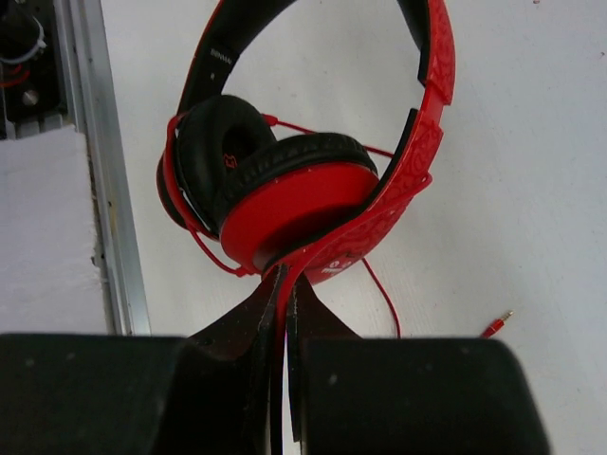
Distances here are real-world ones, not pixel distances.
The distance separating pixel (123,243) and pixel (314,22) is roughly 334 mm.
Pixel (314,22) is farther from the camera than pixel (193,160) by 237 mm.
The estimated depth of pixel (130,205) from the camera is 410 mm.
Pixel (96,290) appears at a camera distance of 389 mm.
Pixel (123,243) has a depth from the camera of 400 mm.
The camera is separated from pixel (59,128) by 439 mm.
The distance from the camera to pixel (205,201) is 195 mm.
